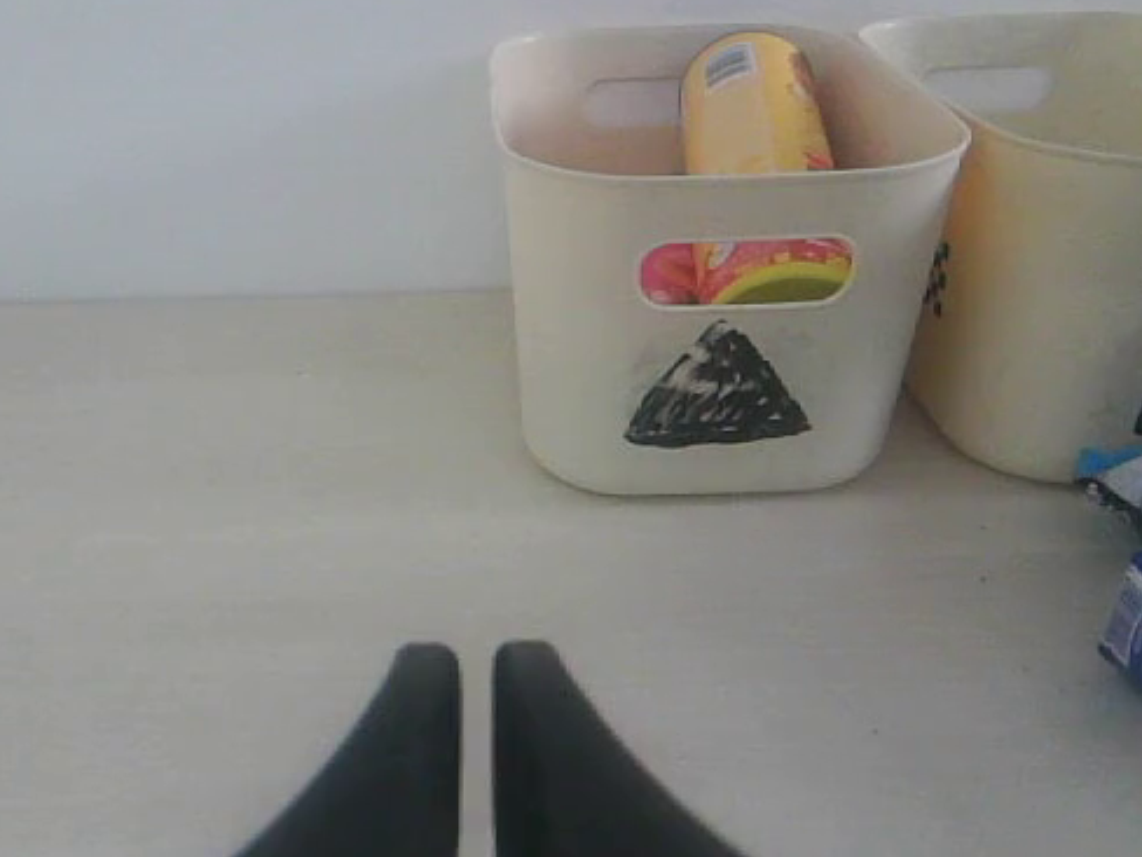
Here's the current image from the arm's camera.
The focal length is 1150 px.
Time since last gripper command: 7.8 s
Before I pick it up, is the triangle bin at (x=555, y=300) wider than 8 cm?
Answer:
yes
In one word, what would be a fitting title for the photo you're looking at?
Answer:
Sorting
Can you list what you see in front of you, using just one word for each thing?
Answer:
Bins, can, packages, table, wall, gripper
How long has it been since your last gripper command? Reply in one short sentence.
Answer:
It has been 7.8 seconds since my last gripper command.
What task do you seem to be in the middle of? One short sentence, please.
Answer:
I seem to be sorting packaged items into bins marked with symbols.
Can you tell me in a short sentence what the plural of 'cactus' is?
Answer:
The plural of 'cactus' is 'cacti' or 'cactuses'.
